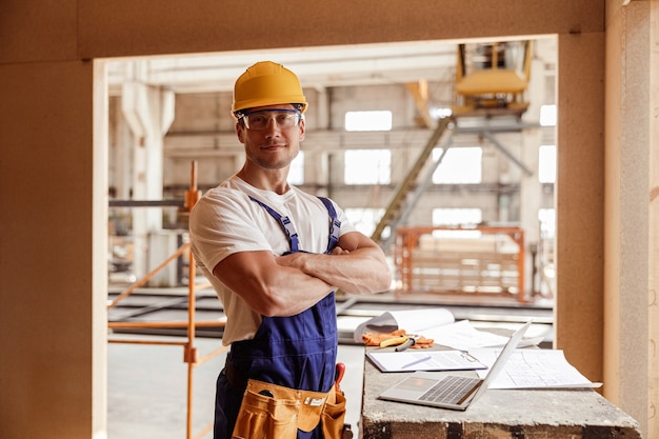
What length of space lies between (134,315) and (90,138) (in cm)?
719

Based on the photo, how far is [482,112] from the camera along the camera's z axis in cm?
1326

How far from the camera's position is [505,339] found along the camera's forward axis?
2789 millimetres

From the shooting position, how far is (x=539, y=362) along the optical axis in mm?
2312

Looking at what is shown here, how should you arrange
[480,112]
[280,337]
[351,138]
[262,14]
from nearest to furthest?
[280,337]
[262,14]
[480,112]
[351,138]

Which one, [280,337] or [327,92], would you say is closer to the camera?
[280,337]

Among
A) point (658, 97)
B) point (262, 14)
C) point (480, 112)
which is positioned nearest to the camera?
point (658, 97)

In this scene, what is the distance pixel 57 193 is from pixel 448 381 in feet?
10.6

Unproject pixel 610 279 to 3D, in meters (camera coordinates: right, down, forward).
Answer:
(1.55, 0.33, 3.27)

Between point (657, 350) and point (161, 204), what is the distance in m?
4.63

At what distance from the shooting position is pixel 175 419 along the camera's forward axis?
19.0ft

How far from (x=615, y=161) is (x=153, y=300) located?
37.6 ft

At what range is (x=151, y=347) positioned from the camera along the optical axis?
884 cm

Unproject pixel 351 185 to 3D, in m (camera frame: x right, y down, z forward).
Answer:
(0.84, -1.30, 22.88)

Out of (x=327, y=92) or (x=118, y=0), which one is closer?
(x=118, y=0)

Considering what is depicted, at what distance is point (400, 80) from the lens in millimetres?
15289

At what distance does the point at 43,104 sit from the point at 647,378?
13.6 ft

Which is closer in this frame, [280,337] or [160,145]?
[280,337]

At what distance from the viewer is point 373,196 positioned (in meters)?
22.8

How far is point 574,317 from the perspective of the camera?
346 centimetres

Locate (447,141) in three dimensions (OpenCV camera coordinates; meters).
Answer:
(2.76, -1.82, 13.77)

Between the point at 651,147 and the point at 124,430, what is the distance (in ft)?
16.1

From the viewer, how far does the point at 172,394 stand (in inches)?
261
